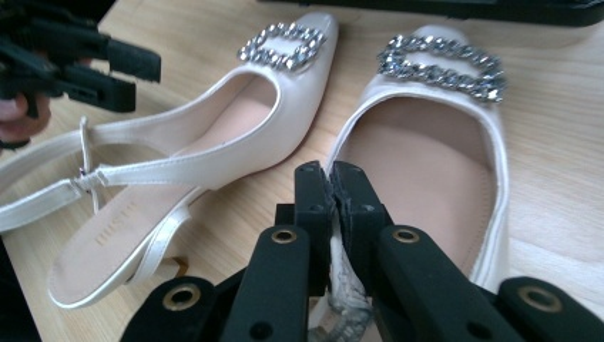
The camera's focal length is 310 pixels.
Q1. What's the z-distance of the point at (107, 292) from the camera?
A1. Roughly 6.3 in.

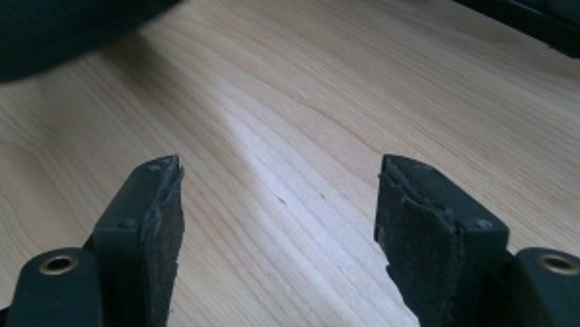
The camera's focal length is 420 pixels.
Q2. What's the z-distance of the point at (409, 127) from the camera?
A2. Roughly 7.8 in.

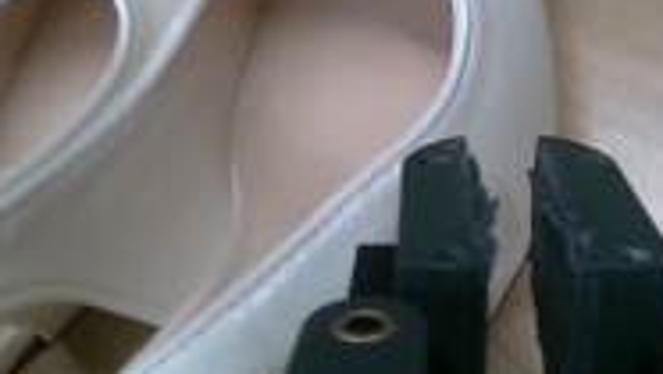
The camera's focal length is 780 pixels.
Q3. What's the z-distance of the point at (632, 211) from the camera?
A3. Roughly 3.2 in.

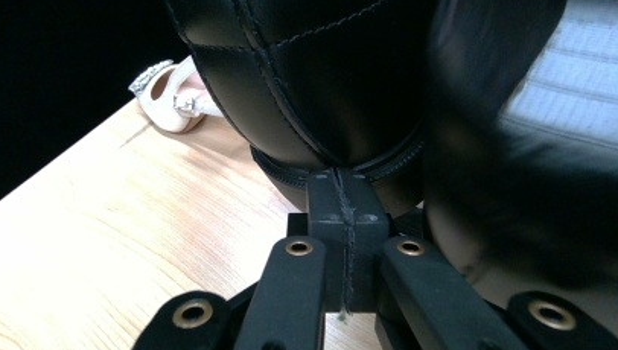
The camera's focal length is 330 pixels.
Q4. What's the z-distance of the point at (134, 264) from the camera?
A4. Roughly 10.8 in.

